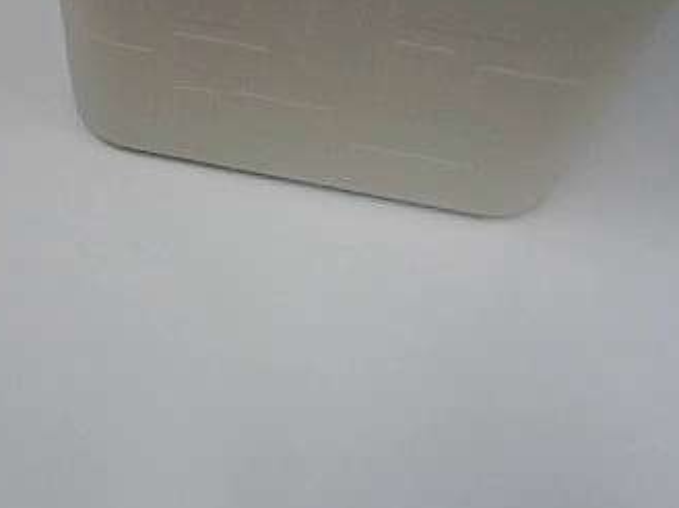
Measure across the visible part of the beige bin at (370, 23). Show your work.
True span ≈ 17.9 cm
Edge pixels: (67, 48), (636, 48)
Span in pixels = 636 - 67 = 569 px
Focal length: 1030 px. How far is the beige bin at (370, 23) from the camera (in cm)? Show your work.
Depth = focal length * true span / span in pixels = 1030 * 17.9 / 569 = 32.4 cm
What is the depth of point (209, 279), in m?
0.363
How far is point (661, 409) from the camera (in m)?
0.344
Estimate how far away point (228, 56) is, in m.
0.332
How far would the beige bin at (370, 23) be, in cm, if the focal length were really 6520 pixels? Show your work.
Depth = focal length * true span / span in pixels = 6520 * 17.9 / 569 = 205.1 cm
